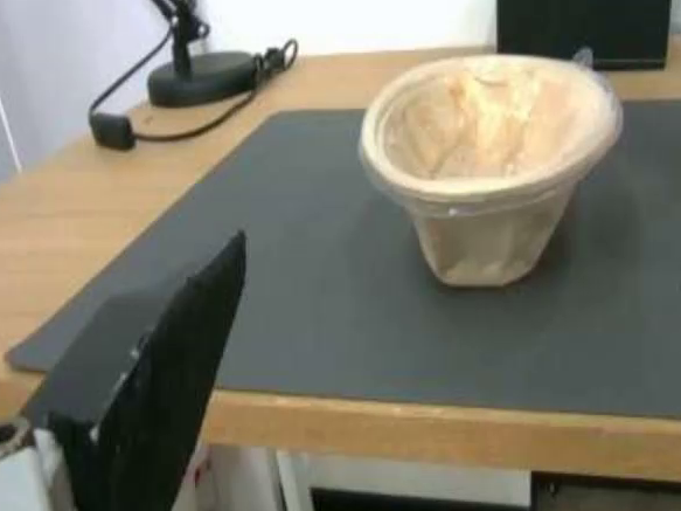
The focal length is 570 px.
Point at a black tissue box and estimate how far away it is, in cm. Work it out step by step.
Position in the image: (607, 6)
Endpoints: (497, 9), (669, 9)
Size in the image = 669 - 497 = 172 px
Physical size ~ 19.1 cm
Distance = focal length * physical size / size in the image = 570 * 19.1 / 172 = 63.3 cm
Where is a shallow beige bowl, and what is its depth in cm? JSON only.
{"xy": [479, 143], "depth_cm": 40.5}
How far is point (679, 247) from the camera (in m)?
0.340
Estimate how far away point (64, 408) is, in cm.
7.7
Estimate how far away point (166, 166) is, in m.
0.519
